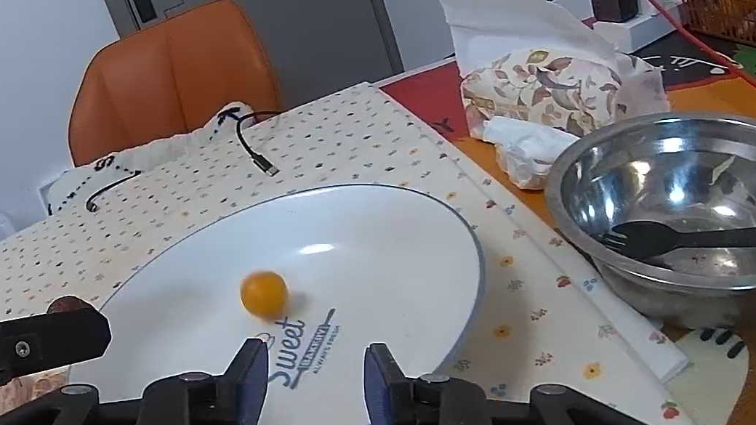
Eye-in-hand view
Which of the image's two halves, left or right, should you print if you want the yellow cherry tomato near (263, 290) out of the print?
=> right
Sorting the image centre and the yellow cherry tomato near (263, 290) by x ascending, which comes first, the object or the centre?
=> the object
